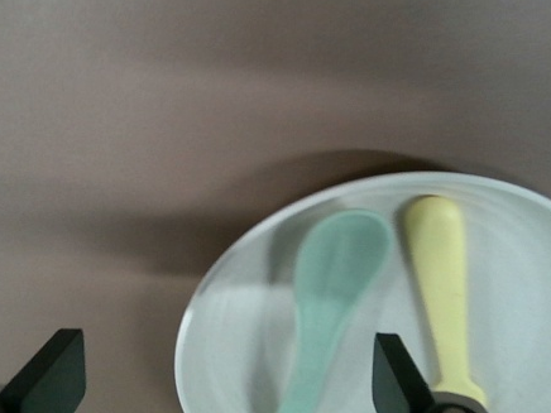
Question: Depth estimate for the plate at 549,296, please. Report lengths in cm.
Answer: Depth: 23.6 cm.

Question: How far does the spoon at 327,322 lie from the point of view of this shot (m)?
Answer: 0.230 m.

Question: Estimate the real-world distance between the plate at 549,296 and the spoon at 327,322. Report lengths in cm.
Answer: The distance is about 10.5 cm.

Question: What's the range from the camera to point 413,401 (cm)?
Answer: Its depth is about 11.9 cm.

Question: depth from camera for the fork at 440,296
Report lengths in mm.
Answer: The camera is 229 mm from the fork at 440,296.

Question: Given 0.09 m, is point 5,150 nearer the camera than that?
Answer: No.

